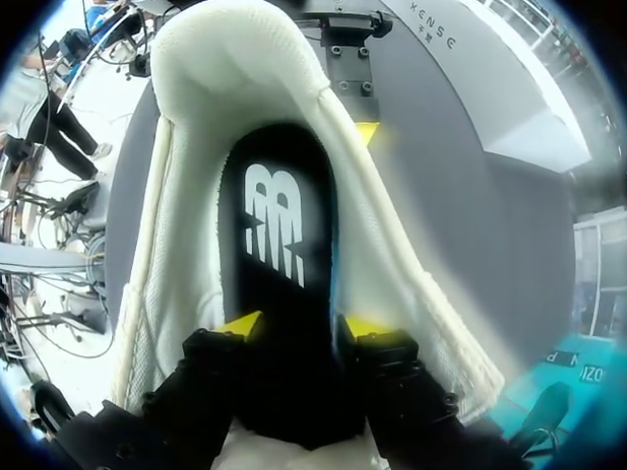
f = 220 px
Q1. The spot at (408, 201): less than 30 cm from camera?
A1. Yes.

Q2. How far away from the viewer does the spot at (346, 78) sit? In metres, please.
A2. Looks like 0.08 m.

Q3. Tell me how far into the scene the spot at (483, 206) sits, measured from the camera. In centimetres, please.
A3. Maybe 15 cm.

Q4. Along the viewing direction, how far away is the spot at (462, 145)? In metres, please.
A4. Maybe 0.15 m.

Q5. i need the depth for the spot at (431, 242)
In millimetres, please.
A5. 141 mm or so.

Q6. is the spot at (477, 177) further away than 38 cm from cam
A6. No.

